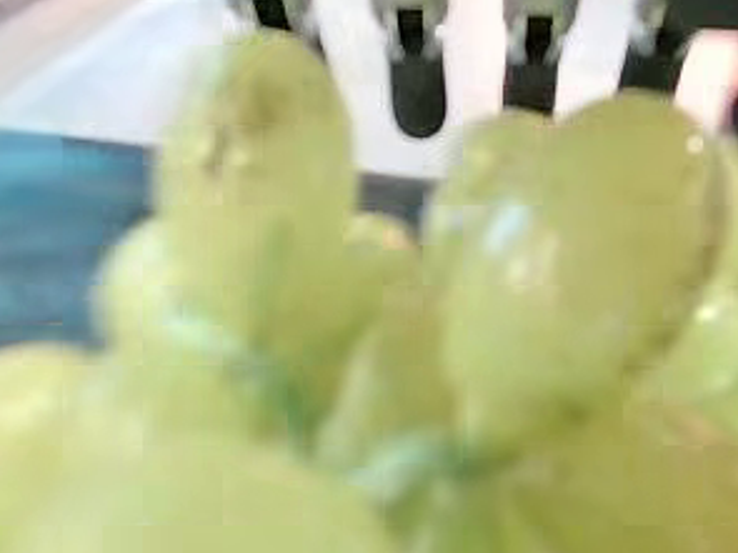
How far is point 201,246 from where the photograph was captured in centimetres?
10.4

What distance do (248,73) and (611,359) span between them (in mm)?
59

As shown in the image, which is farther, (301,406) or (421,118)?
(421,118)

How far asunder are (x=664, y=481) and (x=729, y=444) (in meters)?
0.011

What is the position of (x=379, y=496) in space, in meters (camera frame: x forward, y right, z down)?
(0.091, 0.001, 0.026)

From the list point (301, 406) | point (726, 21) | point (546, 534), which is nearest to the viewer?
point (726, 21)

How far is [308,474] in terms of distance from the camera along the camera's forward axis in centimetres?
9.1

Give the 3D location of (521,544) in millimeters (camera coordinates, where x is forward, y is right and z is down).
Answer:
(86, 17, 30)

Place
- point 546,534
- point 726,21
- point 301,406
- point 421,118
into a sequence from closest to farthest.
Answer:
point 726,21, point 546,534, point 301,406, point 421,118

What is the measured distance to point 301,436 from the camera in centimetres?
10.6

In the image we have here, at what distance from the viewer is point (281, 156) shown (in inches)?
4.15

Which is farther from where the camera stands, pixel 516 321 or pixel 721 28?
pixel 516 321

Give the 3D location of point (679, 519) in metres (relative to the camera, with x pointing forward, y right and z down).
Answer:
(0.085, 0.035, 0.028)

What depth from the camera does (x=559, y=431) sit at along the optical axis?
90 millimetres

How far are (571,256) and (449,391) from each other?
0.073 feet

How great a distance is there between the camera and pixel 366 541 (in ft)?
0.280

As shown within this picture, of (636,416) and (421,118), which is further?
(421,118)

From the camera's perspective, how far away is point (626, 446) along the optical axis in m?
0.091

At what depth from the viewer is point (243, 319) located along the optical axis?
0.354 ft

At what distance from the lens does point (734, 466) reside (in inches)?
3.49

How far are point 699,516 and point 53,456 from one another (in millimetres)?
73
